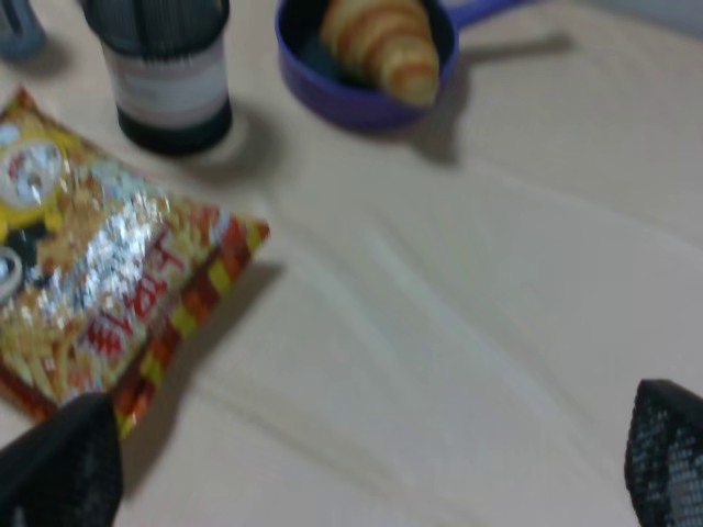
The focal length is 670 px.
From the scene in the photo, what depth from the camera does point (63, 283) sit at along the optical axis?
1.228ft

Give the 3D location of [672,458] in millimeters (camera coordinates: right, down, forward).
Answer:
(47, 29, 99)

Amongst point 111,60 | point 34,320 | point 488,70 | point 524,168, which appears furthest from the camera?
point 488,70

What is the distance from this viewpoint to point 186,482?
1.223 ft

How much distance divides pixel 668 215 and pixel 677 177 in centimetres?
4.1

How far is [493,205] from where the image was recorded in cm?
49.6

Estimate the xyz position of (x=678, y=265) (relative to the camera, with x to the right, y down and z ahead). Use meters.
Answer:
(0.232, 0.001, 0.485)

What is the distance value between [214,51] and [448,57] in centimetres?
18.7

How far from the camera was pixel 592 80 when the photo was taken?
57.5cm

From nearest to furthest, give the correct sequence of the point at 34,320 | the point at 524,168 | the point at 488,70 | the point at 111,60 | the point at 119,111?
the point at 34,320
the point at 111,60
the point at 119,111
the point at 524,168
the point at 488,70

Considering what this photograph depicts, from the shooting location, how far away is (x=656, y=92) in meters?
0.57

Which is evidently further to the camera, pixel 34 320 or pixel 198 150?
pixel 198 150

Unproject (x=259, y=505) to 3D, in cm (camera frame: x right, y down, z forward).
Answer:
(-5.2, 13.3, 37.0)

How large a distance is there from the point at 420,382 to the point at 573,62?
0.34 m

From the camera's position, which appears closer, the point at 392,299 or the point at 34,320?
the point at 34,320

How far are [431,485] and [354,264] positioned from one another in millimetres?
153

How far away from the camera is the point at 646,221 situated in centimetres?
50.3

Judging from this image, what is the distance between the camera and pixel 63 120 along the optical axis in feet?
1.63

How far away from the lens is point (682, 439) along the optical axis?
9.6 centimetres

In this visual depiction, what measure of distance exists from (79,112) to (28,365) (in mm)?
222

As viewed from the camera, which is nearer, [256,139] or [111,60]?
[111,60]

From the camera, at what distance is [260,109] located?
1.713 ft

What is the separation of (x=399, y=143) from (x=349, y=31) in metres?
0.09
